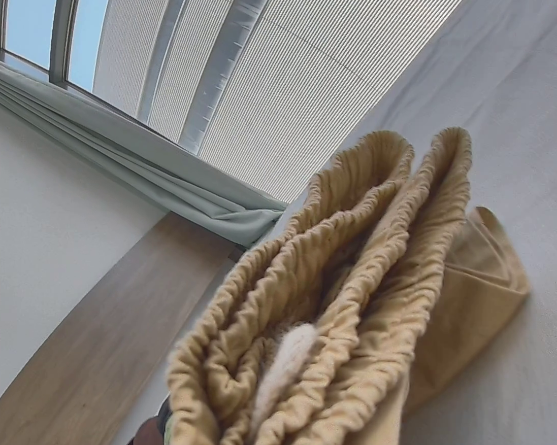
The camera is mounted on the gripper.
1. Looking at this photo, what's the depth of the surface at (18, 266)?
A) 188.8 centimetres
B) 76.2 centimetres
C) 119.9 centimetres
B)
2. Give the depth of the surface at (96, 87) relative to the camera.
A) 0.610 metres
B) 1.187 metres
B)
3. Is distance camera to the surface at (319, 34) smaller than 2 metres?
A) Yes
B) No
A)
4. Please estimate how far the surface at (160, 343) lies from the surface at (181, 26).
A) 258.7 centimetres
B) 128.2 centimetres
B)
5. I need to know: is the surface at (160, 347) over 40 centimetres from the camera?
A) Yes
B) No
A)
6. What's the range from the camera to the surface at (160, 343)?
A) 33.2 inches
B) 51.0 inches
A)
